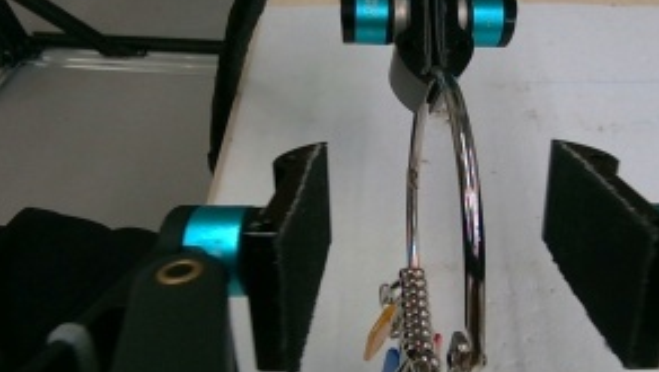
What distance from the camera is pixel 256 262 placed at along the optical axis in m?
0.080

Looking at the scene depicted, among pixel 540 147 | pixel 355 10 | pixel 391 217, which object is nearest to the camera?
pixel 355 10

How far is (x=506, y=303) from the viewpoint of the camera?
283mm

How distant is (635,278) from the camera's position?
0.073m

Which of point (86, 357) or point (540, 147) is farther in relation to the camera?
point (540, 147)

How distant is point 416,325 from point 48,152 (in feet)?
4.682

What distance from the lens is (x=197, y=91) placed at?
4.853ft

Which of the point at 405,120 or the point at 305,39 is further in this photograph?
the point at 305,39

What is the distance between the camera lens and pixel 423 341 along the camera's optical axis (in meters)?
0.129

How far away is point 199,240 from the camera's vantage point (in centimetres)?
8.3

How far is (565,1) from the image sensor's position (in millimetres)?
514

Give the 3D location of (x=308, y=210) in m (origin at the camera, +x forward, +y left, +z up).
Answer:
(0.096, 0.004, -0.005)

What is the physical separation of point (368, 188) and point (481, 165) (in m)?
0.086

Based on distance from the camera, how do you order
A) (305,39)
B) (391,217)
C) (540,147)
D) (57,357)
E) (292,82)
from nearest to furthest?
(57,357), (391,217), (540,147), (292,82), (305,39)

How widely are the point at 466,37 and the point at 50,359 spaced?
0.389 ft

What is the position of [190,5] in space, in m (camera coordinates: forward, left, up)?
(1.808, 0.495, 0.654)

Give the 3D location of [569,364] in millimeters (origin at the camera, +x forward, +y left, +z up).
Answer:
(257, -131, -97)

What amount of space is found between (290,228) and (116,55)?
1.721 meters

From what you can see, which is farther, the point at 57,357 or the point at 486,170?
the point at 486,170

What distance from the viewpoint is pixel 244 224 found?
0.273 ft

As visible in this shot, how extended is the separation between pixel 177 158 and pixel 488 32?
123.7 centimetres

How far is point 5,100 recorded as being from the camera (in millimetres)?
1506

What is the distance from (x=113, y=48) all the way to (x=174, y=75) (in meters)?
0.239
